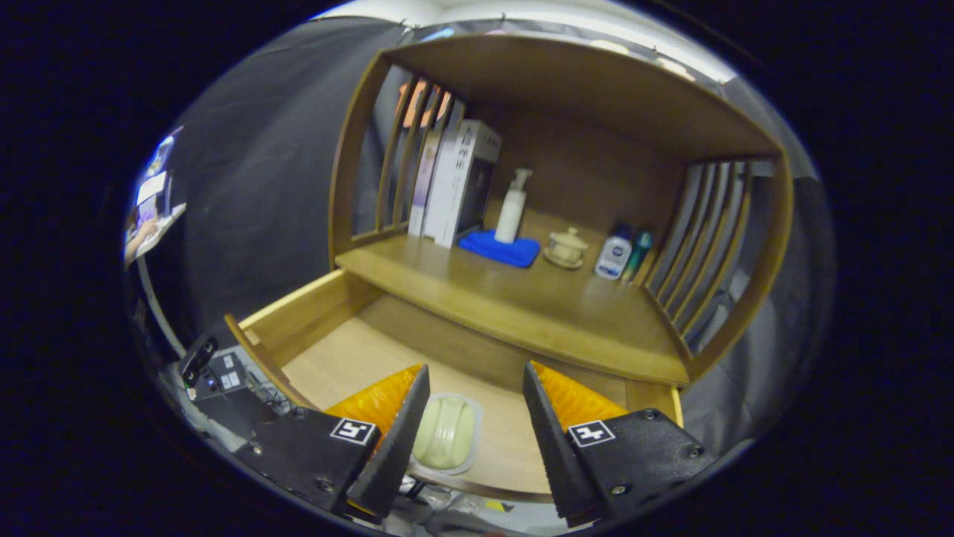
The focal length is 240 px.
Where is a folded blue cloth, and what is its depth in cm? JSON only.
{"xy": [499, 250], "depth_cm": 42.6}
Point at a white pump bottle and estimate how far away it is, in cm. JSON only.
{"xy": [513, 206], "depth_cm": 48.5}
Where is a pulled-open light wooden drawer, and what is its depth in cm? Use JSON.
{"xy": [313, 317], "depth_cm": 26.6}
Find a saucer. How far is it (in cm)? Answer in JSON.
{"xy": [563, 264], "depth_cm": 45.6}
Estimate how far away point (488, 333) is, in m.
0.243
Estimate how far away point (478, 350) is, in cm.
35.0
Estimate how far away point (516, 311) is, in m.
0.278
